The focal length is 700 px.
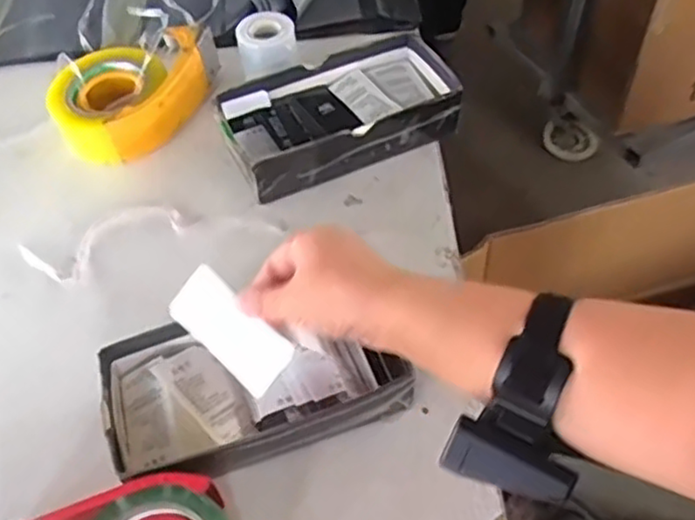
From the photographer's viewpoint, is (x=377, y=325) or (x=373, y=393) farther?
(x=373, y=393)

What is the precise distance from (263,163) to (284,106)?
0.100 m

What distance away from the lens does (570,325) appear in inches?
14.96

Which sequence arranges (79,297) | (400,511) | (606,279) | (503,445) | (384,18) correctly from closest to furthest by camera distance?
(503,445)
(400,511)
(79,297)
(384,18)
(606,279)

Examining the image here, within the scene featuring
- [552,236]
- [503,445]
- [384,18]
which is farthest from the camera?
[552,236]

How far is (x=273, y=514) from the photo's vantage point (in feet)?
1.601

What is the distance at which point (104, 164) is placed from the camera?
0.706m

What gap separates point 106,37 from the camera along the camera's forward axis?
827mm

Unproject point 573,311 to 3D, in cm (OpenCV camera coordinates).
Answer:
(12.4, 2.8, 38.3)

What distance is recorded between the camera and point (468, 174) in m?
2.012

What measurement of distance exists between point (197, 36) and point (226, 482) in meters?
0.463

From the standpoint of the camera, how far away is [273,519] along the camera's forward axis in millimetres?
486

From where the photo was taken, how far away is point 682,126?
1781 mm

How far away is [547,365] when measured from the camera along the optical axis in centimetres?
37.0

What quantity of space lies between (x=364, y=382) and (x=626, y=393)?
194 mm

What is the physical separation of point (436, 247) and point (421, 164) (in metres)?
0.100

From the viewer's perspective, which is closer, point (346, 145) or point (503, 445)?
point (503, 445)

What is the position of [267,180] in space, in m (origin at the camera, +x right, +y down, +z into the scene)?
(-0.073, -0.073, 0.637)

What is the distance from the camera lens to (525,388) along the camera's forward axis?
0.371 m

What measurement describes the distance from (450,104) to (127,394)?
1.303 feet

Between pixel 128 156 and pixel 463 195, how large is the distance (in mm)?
1462

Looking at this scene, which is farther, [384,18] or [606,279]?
[606,279]

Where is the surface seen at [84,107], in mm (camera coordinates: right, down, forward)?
(-266, -154, 707)
